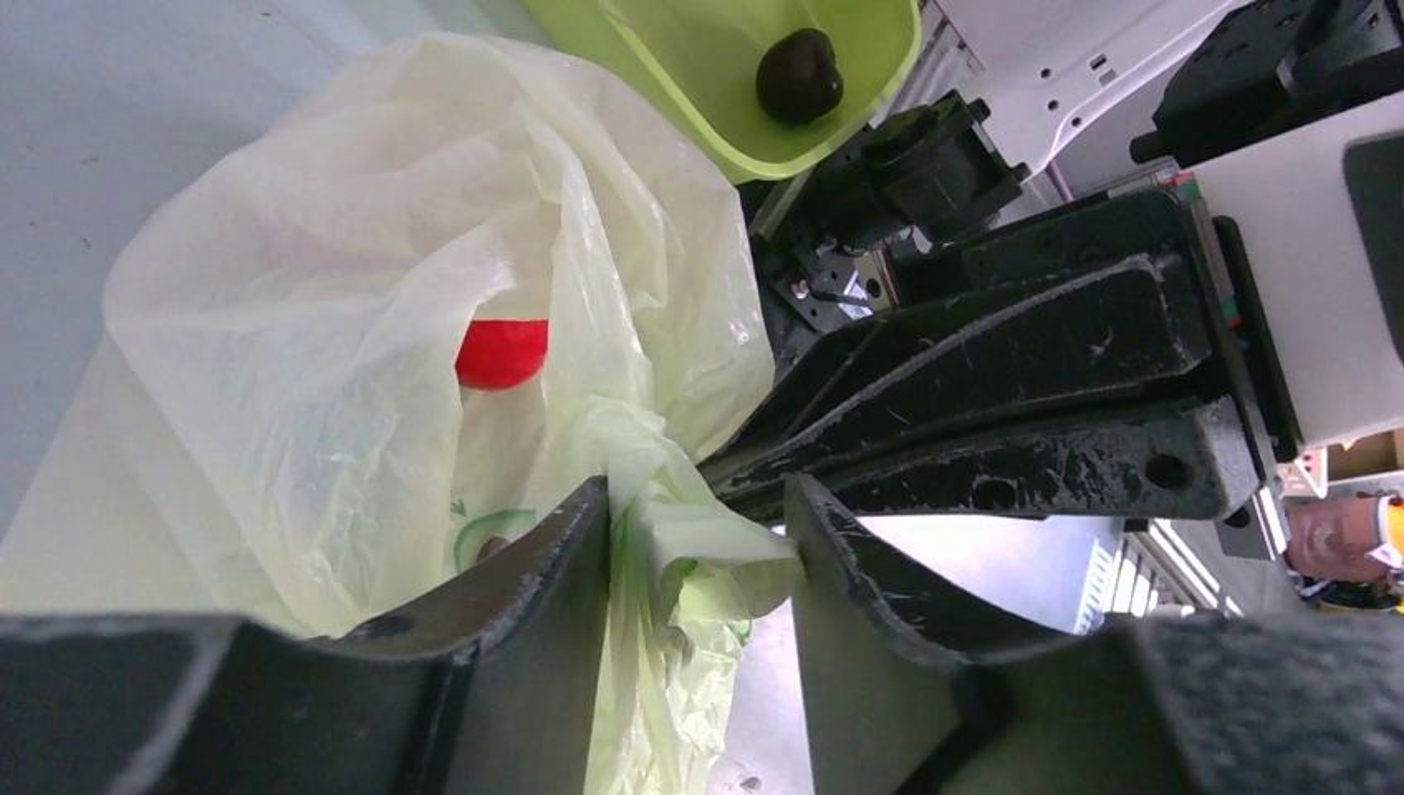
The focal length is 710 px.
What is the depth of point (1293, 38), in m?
0.209
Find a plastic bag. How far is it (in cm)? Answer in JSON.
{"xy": [480, 202], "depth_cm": 19.6}
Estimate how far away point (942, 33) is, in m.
0.707
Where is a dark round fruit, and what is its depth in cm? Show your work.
Position in the image: (797, 73)
Edges: (757, 89), (837, 66)
Apparent size = sqrt((837 - 757)**2 + (89 - 66)**2) = 83 px
True size ~ 5.8 cm
Depth = focal length * true size / apparent size = 710 * 5.8 / 83 = 49.6 cm
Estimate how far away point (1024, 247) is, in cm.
15.4
